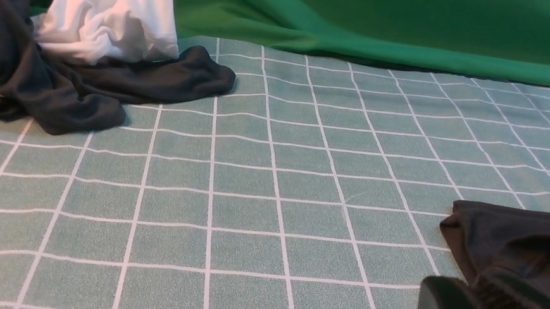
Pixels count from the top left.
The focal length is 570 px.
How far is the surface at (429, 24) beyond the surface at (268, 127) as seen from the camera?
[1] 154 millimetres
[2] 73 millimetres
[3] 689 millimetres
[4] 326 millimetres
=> [1]
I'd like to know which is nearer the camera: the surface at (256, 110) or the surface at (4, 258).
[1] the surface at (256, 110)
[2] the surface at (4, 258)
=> [2]
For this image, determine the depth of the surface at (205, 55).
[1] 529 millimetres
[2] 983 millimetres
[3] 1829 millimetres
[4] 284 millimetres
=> [1]
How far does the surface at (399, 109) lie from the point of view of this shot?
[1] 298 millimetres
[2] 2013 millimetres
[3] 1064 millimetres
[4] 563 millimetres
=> [4]
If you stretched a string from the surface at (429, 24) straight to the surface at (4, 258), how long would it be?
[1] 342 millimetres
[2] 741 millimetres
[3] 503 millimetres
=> [3]
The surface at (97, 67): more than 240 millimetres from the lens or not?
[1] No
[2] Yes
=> [2]
